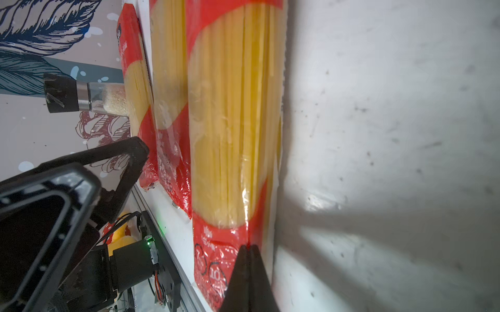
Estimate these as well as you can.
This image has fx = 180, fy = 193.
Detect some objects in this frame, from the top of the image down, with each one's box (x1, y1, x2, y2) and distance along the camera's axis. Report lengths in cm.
- red yellow spaghetti package: [186, 0, 287, 310], 8.4 cm
- red yellow spaghetti package: [149, 0, 191, 218], 16.2 cm
- red yellow spaghetti package: [116, 4, 158, 190], 28.0 cm

